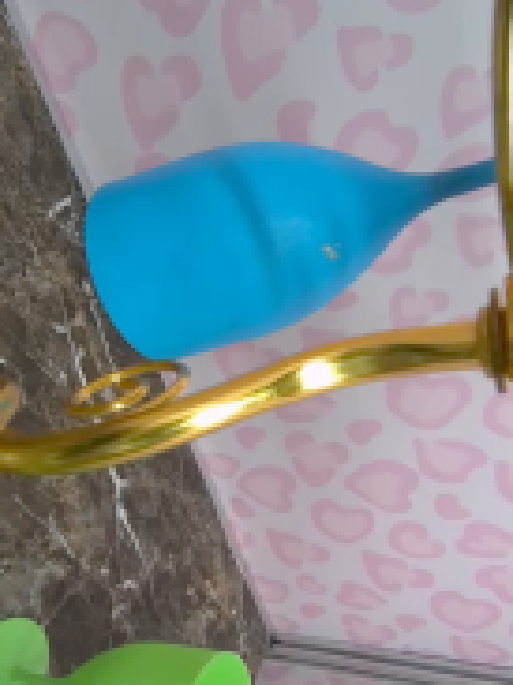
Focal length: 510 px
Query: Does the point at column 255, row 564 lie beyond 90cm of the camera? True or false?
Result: false
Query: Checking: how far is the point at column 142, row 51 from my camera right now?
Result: It's about 46.5cm away.
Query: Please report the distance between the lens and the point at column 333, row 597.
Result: About 67.1cm from the camera.
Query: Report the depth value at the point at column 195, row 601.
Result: 54.2cm.
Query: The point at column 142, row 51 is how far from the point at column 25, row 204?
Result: I get 16.2cm.
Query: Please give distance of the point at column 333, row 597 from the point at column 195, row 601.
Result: Estimated: 21.5cm.
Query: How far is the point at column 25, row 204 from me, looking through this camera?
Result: 42.2cm or so.
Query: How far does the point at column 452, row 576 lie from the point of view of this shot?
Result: About 59.9cm.
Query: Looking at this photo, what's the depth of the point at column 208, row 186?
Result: The point at column 208, row 186 sits about 17.7cm away.
